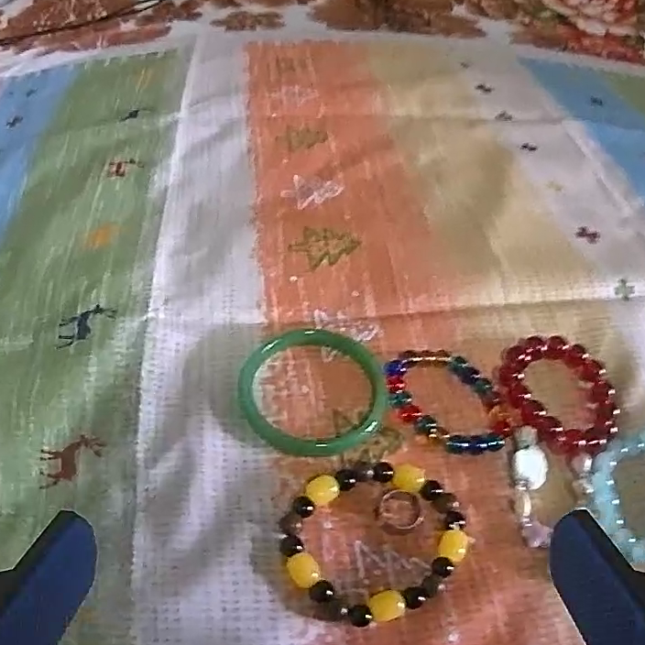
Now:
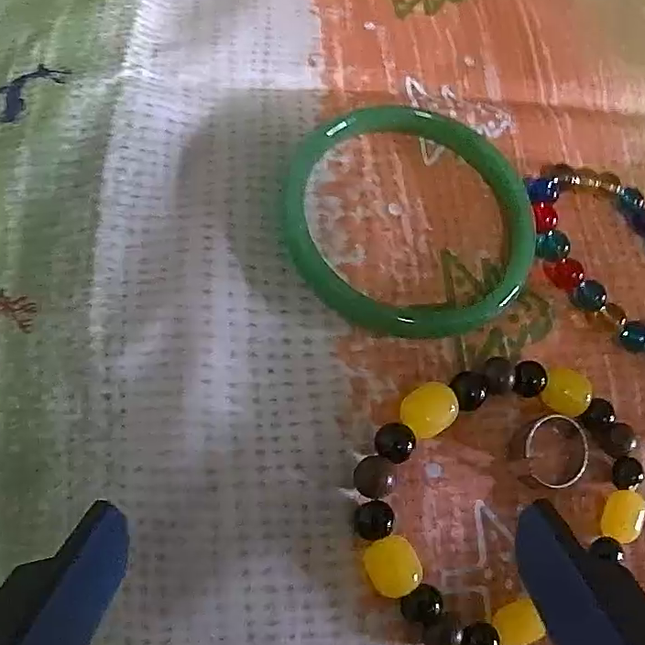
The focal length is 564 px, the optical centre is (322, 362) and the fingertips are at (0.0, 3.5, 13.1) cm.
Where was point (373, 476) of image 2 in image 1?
[291, 524]
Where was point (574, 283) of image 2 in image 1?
[416, 419]
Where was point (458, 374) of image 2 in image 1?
[339, 471]
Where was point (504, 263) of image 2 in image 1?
[370, 413]
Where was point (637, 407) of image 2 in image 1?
[464, 485]
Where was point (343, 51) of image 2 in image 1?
[276, 297]
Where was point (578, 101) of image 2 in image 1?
[427, 307]
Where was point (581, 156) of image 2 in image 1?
[426, 342]
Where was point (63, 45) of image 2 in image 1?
[110, 293]
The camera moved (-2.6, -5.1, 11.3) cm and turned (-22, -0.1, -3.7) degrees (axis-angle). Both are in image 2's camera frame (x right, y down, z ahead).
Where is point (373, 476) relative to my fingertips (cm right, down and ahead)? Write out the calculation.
In image 1: (291, 524)
Lens distortion: small
With the camera's turn undone = (291, 524) rotated by (22, 0.1, 3.7) degrees = (290, 301)
Parallax in y = 301 - 476 = -175 px
Pixels from centre = 301 - 362 = -61 px
Depth = (focal length * move down - pixels from centre * move ahead) / parallax = (564 * (-5.1) - (-61) * 11.3) / (-175) = (-2876.4 - (-689.3)) / (-175) = -2187.1 / (-175) = 12.5 cm
Right of the camera = (x - centre x) * depth / focal length = (373 - 322) * 12.5 / 564 = 1.1 cm
Down from the camera = (y - centre y) * depth / focal length = (476 - 362) * 12.5 / 564 = 2.5 cm
From the fingertips = (right, down, depth) - fingertips = (1.1, 2.5, 12.5) - (0.0, 3.5, 13.1) = (1.1, -1.0, -0.6) cm
Between the fingers? maybe
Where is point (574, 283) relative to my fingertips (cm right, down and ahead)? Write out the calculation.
In image 1: (416, 419)
Lens distortion: too large to triangulate
Depth ≈ 15.2 cm
Right of the camera ≈ 7.4 cm
Down from the camera ≈ -2.3 cm
From the fingertips = (right, down, depth) - fingertips = (7.4, -2.3, 15.2) - (0.0, 3.5, 13.1) = (7.4, -5.8, 2.1) cm
Between the fingers? no
